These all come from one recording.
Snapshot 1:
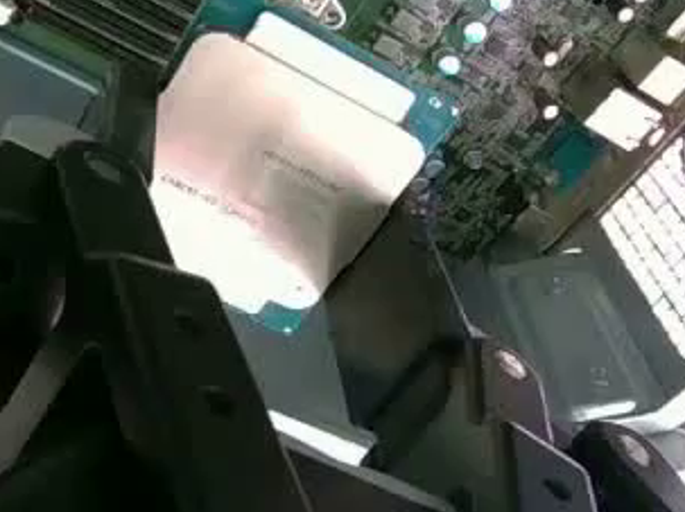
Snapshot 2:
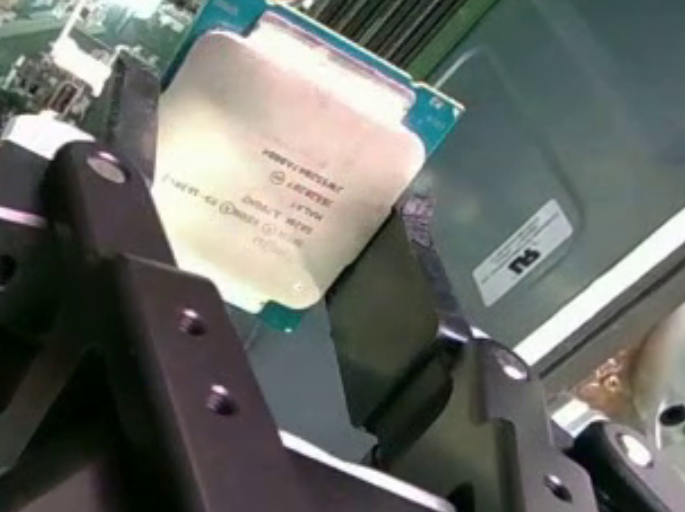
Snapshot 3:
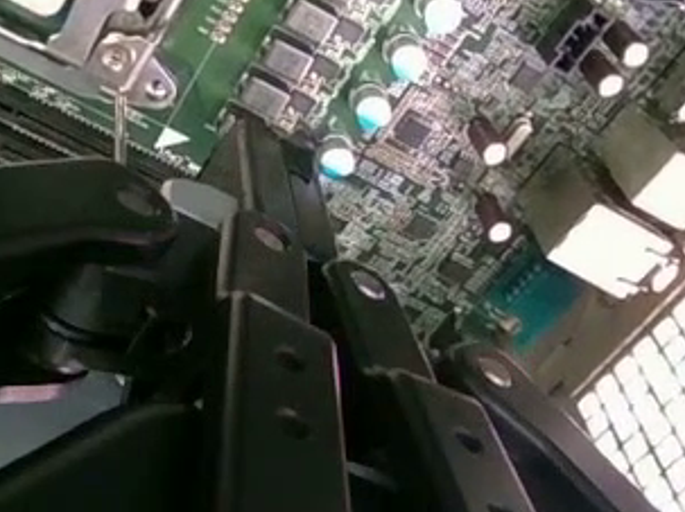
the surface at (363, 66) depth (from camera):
0.208 meters.
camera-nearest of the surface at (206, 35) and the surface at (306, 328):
The surface at (306, 328).
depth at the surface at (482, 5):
0.203 meters.
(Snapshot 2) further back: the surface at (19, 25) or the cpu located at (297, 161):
The surface at (19, 25).
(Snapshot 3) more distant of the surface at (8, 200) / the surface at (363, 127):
The surface at (363, 127).
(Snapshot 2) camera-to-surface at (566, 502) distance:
0.098 meters.
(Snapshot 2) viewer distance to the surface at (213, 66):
0.139 meters.
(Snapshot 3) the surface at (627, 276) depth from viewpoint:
0.210 meters.
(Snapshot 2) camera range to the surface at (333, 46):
0.147 meters.
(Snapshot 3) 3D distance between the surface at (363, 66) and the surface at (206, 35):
0.036 meters.
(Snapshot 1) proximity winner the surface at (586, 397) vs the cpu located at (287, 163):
The cpu located at (287, 163).
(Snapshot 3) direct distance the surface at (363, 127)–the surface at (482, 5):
0.037 meters.
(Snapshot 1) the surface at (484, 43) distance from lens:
0.338 meters.
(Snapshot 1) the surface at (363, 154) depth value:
0.150 meters.
